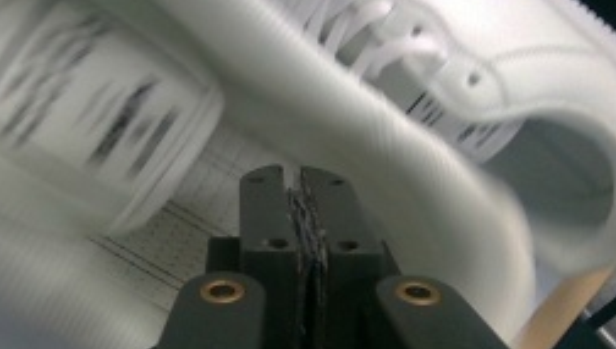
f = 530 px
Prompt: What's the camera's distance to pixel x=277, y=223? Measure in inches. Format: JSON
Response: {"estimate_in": 3.7}

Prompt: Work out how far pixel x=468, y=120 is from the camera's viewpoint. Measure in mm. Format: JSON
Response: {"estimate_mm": 221}

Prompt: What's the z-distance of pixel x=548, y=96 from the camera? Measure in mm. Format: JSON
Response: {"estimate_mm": 223}

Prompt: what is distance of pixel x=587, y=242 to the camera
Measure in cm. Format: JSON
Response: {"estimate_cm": 25.0}

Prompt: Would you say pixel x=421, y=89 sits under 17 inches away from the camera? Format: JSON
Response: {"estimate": true}

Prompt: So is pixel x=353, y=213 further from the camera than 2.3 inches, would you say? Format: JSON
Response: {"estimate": true}

